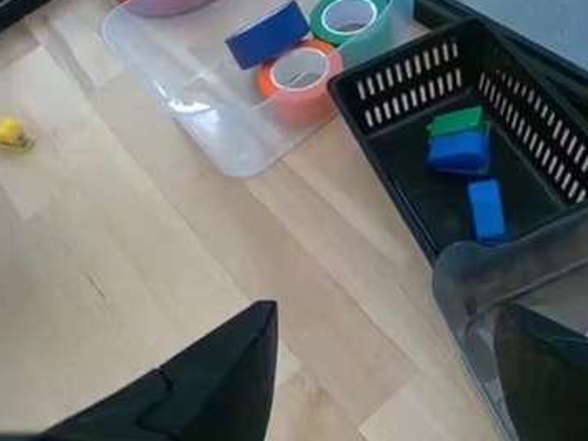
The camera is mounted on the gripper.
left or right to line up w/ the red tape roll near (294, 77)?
left

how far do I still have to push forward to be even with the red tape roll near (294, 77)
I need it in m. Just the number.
0.316

